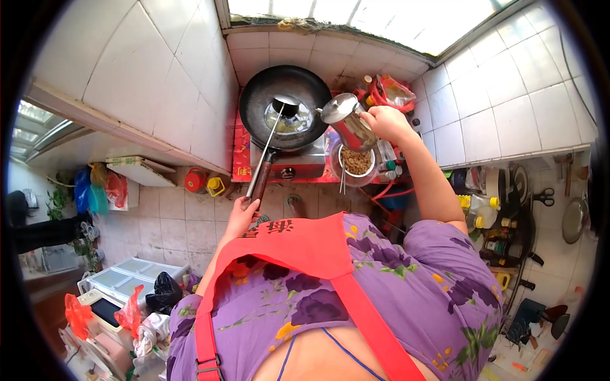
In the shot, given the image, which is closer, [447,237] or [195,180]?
[447,237]

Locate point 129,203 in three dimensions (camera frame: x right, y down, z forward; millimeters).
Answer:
(-1491, 138, 1144)

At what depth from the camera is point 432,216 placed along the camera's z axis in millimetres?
325

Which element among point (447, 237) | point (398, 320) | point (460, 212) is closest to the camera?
point (398, 320)

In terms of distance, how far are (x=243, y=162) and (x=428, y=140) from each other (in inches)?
31.15

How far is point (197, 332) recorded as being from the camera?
0.538 feet

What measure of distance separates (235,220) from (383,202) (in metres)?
1.130

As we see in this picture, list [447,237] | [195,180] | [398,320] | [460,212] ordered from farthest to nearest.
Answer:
[195,180]
[460,212]
[447,237]
[398,320]

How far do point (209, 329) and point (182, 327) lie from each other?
5.6 centimetres

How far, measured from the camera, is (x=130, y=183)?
1.157 meters

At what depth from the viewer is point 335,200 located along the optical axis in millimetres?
1446

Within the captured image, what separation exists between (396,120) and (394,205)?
1150 mm

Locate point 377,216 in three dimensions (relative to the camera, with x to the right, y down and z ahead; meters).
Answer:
(0.564, 0.228, 1.468)

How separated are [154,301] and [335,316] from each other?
0.974m

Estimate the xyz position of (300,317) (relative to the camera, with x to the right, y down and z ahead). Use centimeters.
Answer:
(-0.6, 13.9, 17.5)

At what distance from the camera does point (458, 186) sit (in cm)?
56.2

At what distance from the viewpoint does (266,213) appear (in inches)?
53.43

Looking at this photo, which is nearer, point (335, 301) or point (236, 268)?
point (335, 301)

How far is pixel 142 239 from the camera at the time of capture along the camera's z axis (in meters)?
1.204

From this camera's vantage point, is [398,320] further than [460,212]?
No

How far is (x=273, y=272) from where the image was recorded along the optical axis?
239mm

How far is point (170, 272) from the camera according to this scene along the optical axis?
3.280 feet

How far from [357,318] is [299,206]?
4.006ft
